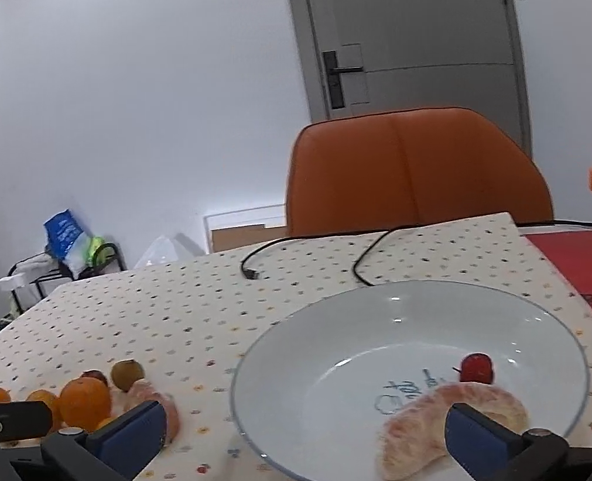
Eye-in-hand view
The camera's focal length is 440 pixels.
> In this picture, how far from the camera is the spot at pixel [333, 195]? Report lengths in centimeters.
Around 67.0 centimeters
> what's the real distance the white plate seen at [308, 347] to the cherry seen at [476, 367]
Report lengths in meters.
Around 0.117 meters
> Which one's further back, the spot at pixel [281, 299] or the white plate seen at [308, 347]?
The spot at pixel [281, 299]
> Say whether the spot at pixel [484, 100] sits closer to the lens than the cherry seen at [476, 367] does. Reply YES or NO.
NO
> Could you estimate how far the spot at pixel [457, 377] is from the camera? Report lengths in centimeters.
Around 26.0 centimeters
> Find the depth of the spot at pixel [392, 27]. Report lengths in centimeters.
Around 155.8 centimeters
